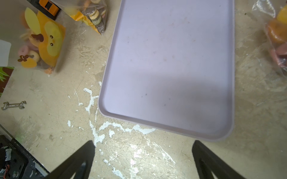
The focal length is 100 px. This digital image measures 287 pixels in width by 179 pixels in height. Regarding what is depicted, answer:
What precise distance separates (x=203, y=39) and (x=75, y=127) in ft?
1.205

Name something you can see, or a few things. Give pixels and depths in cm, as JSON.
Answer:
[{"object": "held bag", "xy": [43, 43], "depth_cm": 28.7}]

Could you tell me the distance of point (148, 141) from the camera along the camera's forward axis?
20.4 cm

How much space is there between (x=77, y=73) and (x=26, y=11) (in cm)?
17.3

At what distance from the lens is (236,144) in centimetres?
16.0

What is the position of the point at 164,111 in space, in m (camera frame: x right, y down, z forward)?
(0.044, 0.042, 0.203)

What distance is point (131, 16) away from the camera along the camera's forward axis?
0.288m

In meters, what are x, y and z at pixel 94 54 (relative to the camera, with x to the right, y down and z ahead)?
(-0.148, -0.099, 0.308)

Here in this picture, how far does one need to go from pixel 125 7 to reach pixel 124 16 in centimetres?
3.2

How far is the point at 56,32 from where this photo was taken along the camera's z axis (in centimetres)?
31.2

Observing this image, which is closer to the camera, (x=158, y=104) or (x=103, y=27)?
(x=158, y=104)

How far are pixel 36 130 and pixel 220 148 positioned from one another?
0.494 meters

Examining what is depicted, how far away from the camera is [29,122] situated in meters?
0.340

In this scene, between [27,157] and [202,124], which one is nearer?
[202,124]

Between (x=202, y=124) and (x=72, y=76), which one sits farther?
(x=72, y=76)

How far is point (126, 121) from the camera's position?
22.8cm

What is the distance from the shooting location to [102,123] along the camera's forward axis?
0.247 m

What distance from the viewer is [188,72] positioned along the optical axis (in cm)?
20.4
